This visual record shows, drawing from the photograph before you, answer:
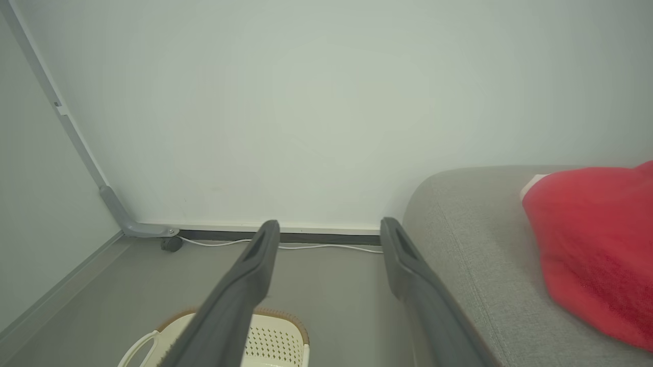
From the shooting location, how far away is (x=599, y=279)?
19.4 cm

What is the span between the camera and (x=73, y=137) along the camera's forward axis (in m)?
0.73

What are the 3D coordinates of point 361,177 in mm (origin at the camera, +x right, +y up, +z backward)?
(105, 71, -731)

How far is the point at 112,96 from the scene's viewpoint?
26.92 inches

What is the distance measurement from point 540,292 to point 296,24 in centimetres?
62.8

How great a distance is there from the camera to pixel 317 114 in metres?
0.65

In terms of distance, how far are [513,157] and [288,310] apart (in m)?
0.71

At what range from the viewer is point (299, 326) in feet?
1.47

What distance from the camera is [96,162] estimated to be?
80.4 cm

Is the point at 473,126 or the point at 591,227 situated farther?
the point at 473,126

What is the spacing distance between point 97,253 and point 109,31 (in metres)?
0.67

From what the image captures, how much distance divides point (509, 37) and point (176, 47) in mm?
747

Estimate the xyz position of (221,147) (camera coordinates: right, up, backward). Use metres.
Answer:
(-0.301, 0.159, -0.733)

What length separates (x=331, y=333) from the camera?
0.60 metres

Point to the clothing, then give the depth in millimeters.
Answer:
(596, 245), 198 millimeters

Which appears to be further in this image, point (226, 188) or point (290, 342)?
point (226, 188)

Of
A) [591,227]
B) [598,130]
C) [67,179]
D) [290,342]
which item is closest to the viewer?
[591,227]

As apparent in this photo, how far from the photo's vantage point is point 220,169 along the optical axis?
0.78 meters
